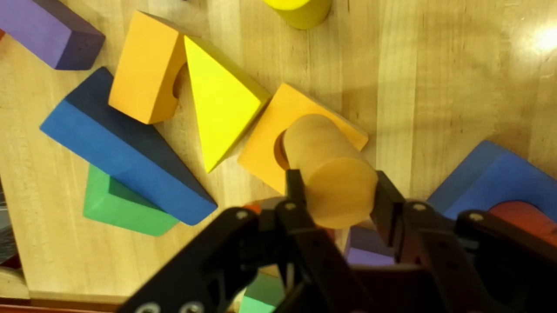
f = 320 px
**Question:** Estimate the extra distance from the camera to the point at <41, 98> compared with the point at <403, 81>.
**Answer:** by 77 millimetres

**Question:** The point at <408, 211> is how far from the camera?
**Answer:** That's 125 millimetres.

**Question:** Please give distance of the point at <74, 84> from the point at <41, 98>.
**Answer:** My estimate is 44 millimetres.

**Question:** Looking at this photo, is the point at <525, 238> farther from the camera than the point at <324, 51>?
**Answer:** No

**Question:** Estimate depth: the point at <74, 84>.
**Answer:** Estimated at 301 millimetres.

**Question:** Depth estimate for the point at <409, 267>, please.
**Answer:** That's 96 millimetres.

**Question:** Calculate the distance from the point at <525, 238> to the point at <324, 51>.
**Answer:** I'd say 181 millimetres.

